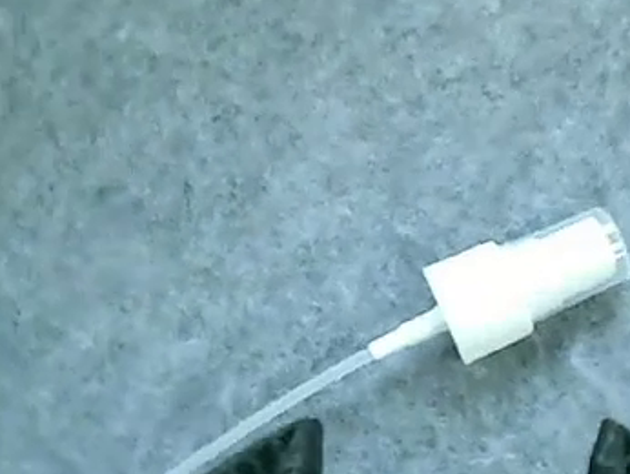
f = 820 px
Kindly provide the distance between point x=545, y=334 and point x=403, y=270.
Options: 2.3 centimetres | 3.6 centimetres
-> 3.6 centimetres
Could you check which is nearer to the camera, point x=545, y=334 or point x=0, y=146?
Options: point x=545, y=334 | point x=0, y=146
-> point x=545, y=334
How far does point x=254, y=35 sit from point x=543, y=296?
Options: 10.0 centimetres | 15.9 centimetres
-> 10.0 centimetres
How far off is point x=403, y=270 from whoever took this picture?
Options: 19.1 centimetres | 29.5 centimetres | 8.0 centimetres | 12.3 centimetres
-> 19.1 centimetres
